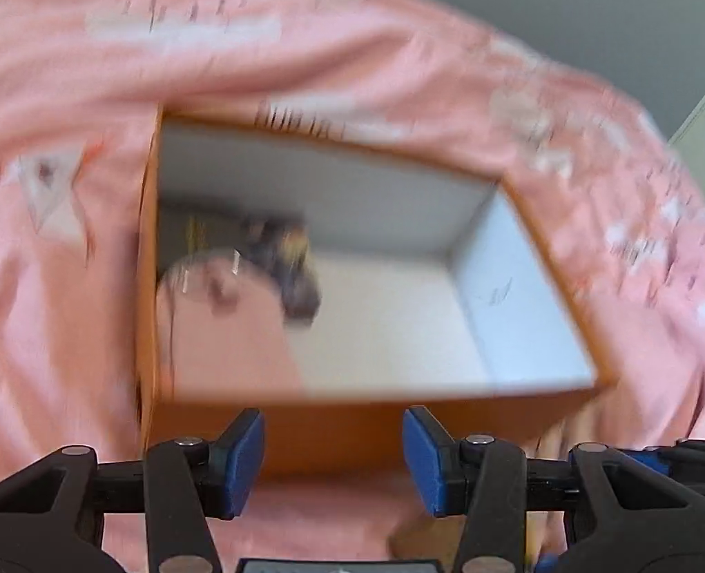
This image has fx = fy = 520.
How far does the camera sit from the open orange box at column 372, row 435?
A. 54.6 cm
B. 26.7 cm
B
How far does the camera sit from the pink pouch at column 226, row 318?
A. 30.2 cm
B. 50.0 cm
A
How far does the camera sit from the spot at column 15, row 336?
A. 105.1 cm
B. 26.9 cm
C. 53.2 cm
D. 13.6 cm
B
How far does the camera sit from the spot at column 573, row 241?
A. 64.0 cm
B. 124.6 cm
A
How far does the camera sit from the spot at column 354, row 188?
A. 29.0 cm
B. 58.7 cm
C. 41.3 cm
C
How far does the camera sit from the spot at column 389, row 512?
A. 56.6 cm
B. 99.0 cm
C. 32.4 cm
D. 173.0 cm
C
